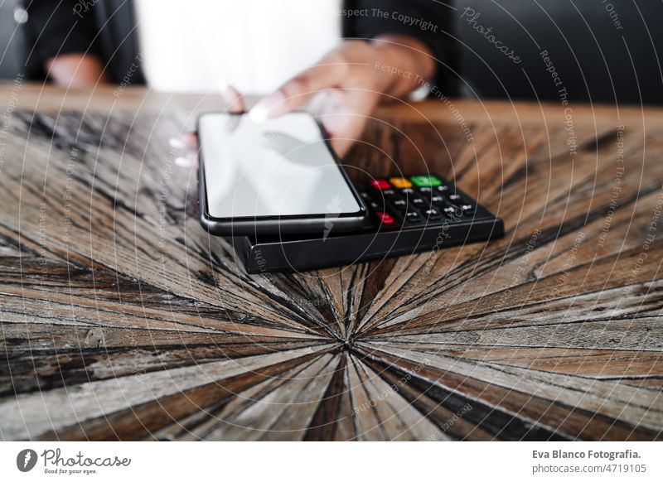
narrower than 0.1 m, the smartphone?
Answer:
yes
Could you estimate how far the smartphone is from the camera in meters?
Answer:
About 0.395 m from the camera.
